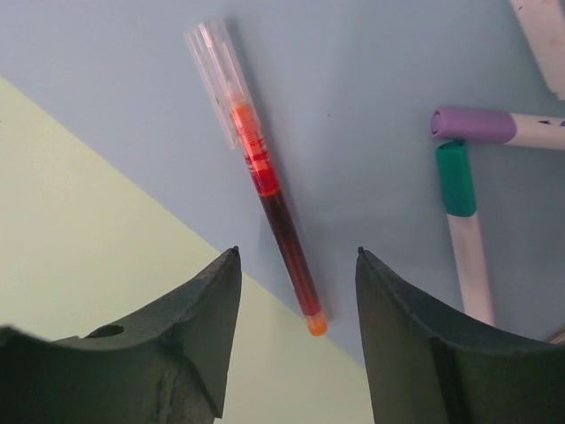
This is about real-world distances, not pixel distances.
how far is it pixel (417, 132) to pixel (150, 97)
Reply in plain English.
About 4.1 inches, straight-line.
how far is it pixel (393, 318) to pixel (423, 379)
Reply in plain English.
About 0.8 inches, straight-line.
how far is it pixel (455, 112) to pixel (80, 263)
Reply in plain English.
About 6.9 inches, straight-line.
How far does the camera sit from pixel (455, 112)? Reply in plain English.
Roughly 5.7 inches.
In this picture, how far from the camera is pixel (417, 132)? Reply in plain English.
The camera is 6.0 inches from pixel (417, 132).
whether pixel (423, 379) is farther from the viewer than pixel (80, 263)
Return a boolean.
false
